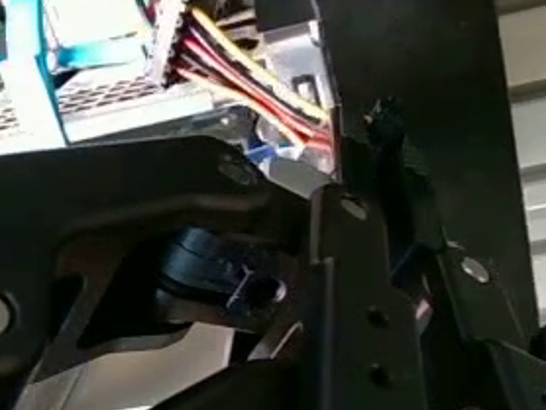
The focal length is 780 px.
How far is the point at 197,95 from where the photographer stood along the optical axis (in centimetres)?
19.5

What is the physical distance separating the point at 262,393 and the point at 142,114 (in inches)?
4.96

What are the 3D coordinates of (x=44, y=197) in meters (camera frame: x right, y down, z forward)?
(-0.026, -0.001, 0.091)

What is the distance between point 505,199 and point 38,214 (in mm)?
112

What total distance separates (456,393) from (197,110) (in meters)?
0.112

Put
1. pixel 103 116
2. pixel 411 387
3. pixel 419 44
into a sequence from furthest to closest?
1. pixel 103 116
2. pixel 419 44
3. pixel 411 387

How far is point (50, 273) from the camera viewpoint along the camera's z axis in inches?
3.26

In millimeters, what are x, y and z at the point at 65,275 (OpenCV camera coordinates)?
(-24, 8, 91)

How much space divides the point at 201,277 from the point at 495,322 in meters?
0.045

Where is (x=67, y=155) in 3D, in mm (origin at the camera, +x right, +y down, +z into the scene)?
(-26, -6, 100)

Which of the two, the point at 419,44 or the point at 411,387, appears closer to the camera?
the point at 411,387

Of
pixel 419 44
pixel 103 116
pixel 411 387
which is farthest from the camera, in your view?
pixel 103 116

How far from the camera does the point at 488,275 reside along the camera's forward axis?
0.422ft

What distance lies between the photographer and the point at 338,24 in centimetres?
15.6

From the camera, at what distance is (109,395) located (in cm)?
23.0

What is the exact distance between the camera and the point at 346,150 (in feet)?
0.483

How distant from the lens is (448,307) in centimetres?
11.6

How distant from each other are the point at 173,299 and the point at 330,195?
3.0 centimetres

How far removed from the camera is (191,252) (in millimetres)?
111

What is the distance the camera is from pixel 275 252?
11.6 cm

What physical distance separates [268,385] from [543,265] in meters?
0.316

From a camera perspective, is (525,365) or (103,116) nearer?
(525,365)
